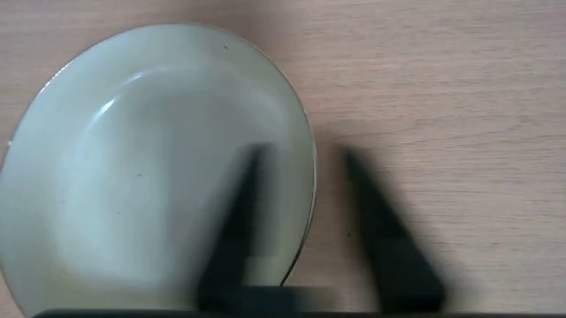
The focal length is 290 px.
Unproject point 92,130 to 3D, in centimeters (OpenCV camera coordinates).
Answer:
(-10.1, -1.4, 15.3)

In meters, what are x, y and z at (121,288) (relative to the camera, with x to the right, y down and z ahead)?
(-0.079, 0.065, 0.142)

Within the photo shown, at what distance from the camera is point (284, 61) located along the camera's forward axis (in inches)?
6.97

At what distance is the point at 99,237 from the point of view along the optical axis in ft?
0.483

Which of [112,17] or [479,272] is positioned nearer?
[479,272]

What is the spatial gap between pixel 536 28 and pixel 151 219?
23.6 cm

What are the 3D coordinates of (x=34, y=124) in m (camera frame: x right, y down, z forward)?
(-0.123, -0.016, 0.142)

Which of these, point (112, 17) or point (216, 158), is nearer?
point (216, 158)

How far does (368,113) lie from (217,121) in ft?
0.277

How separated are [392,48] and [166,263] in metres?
0.174

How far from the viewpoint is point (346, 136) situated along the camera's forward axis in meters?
0.162

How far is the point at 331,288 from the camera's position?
0.144 metres

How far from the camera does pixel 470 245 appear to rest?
5.53 inches

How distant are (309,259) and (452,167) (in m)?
0.089

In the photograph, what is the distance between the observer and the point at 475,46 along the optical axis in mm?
164

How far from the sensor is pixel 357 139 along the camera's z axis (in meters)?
0.161

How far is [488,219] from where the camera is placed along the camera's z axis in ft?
0.468

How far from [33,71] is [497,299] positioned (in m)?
0.314

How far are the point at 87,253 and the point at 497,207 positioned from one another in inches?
8.14

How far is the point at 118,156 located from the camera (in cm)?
15.4
